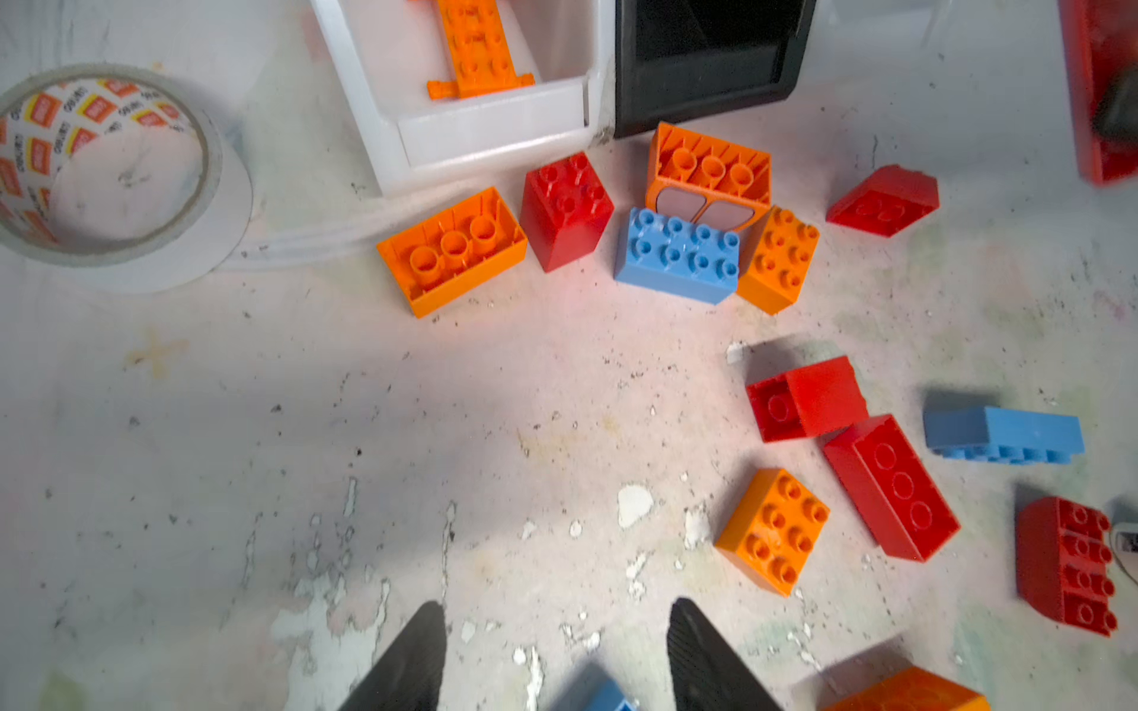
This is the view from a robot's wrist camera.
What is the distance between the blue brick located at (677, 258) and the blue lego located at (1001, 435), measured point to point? About 19.5 centimeters
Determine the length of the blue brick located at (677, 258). About 6.6 centimeters
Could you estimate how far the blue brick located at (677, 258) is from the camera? About 21.0 centimeters
